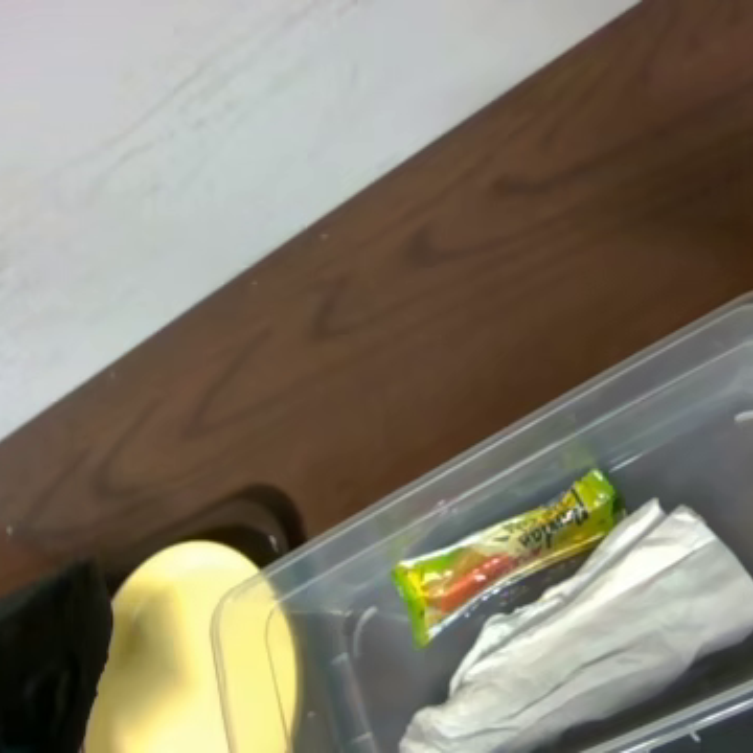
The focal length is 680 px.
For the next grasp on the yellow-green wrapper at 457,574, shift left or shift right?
right
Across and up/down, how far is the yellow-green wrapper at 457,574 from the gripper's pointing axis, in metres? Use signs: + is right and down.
0.010, 0.177
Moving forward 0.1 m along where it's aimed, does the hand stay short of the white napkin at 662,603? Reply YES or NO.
YES
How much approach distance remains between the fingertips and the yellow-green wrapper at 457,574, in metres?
0.214
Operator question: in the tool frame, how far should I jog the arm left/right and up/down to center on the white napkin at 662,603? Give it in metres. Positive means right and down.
0.106, 0.161
